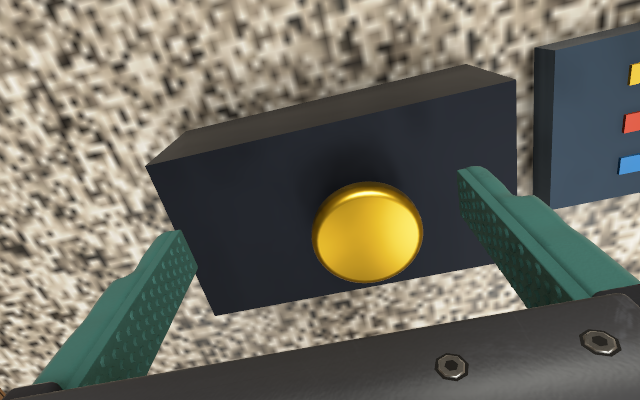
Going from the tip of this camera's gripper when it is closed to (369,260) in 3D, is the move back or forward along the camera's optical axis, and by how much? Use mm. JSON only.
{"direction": "forward", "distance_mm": 25}

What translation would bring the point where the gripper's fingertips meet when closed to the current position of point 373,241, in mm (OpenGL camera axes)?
(25, -10, -20)

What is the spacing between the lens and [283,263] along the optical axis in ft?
0.698

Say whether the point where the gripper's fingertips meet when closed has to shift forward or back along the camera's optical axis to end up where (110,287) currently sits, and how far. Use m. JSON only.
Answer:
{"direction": "back", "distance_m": 0.029}

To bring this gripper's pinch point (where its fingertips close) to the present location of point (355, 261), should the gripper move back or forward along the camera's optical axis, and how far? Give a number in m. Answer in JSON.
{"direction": "forward", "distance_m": 0.025}

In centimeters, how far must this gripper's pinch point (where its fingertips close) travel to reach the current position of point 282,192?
4.7

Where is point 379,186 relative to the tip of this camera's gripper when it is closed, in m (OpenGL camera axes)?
(0.026, 0.015, -0.012)

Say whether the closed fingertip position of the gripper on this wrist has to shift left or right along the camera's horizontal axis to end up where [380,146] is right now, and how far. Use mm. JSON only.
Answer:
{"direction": "right", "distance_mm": 30}

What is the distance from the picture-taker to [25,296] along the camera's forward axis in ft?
0.995

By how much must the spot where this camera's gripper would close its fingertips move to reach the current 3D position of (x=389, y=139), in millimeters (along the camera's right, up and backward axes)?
(34, 38, -29)

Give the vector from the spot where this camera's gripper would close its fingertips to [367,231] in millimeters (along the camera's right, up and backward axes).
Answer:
(22, -6, -18)

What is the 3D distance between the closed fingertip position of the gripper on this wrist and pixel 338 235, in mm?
22

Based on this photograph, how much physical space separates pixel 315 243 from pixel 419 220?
1.90 inches

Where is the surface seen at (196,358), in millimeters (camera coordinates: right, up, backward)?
(-110, -141, -334)

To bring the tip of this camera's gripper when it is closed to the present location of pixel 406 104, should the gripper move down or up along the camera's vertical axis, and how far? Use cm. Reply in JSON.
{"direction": "up", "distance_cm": 5.3}

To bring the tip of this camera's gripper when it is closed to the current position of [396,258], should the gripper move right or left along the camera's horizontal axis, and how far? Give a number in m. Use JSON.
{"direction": "right", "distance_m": 0.036}

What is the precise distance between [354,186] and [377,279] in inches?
1.92

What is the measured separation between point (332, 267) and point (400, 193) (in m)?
0.047

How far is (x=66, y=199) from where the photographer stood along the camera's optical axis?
26.6 centimetres

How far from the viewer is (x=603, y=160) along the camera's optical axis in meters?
0.231
